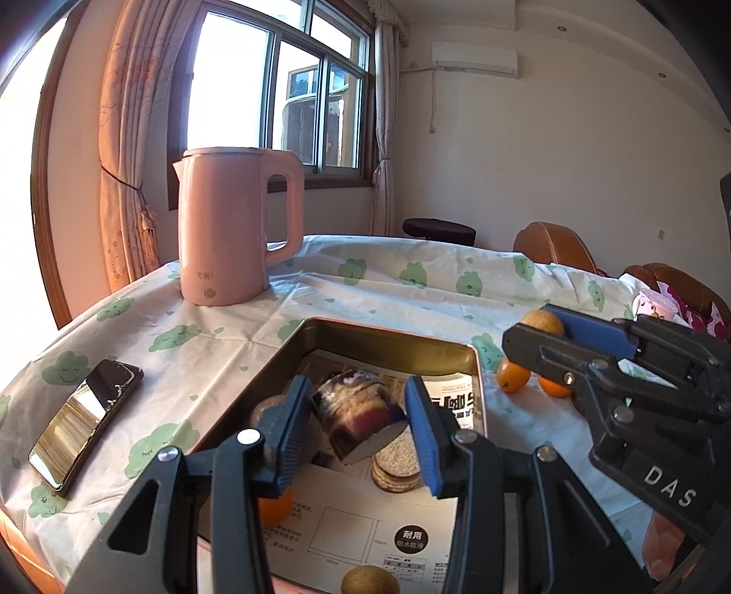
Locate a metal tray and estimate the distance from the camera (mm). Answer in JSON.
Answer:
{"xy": [379, 336], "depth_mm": 237}

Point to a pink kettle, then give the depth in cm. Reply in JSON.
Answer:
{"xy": [230, 229], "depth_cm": 32.7}

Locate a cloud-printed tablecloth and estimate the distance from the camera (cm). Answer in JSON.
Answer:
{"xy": [219, 338], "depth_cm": 28.1}

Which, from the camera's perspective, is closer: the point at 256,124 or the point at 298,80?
the point at 256,124

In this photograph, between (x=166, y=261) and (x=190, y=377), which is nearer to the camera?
(x=190, y=377)

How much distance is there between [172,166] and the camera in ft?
2.514

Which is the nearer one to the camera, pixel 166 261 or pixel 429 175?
pixel 166 261

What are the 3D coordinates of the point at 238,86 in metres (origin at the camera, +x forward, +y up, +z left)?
(0.947, 1.122, 0.588)

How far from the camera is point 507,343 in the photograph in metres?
0.109

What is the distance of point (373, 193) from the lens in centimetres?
226.5

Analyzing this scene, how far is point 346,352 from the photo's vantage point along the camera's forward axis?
0.256 meters

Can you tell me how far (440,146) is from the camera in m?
2.131

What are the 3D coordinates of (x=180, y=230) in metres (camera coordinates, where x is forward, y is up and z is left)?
(0.317, 0.112, 0.244)

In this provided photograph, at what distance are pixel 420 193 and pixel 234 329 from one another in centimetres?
247.7

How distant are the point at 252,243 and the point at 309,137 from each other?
1641 mm

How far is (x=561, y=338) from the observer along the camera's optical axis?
0.088 meters

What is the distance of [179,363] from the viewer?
0.779ft

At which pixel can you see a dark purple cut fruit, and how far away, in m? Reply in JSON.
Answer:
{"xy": [358, 414], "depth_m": 0.100}

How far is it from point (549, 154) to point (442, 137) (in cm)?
99.5

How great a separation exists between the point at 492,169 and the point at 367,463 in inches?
101.87

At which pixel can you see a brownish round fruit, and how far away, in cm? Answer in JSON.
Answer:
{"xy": [541, 320], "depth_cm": 10.6}

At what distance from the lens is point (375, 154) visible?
213.5 cm
